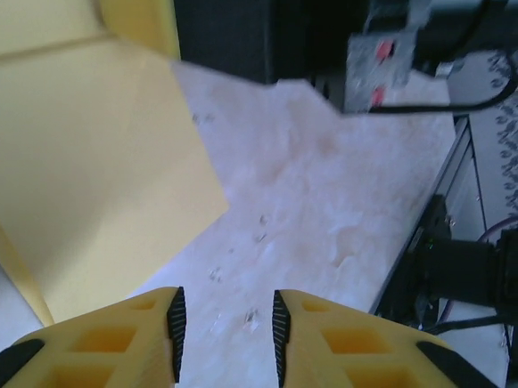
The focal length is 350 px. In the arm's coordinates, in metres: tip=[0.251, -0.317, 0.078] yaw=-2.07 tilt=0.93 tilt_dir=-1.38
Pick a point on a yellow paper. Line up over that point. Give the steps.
Yellow paper: pixel (77, 142)
Where the gripper would land: (111, 271)
Gap right in the image ≈ -0.016 m
Gap up in the image ≈ 0.050 m
Image right, in the arm's axes = (cos(yaw), sin(yaw)) = (cos(-2.07), sin(-2.07)) = (-0.479, -0.878)
Image up, in the arm's axes = (-sin(yaw), cos(yaw)) = (0.878, -0.479)
Move = gap right × image right + gap up × image up = -0.016 × (-0.479, -0.878) + 0.050 × (0.878, -0.479) = (0.052, -0.010) m
New position = tip + move = (0.251, -0.317) + (0.052, -0.010) = (0.303, -0.327) m
Distance to move = √(0.052² + (-0.010)²) = 0.053 m
Lined up before the move (within 0.02 m)? 0.053 ≥ 0.02, so no
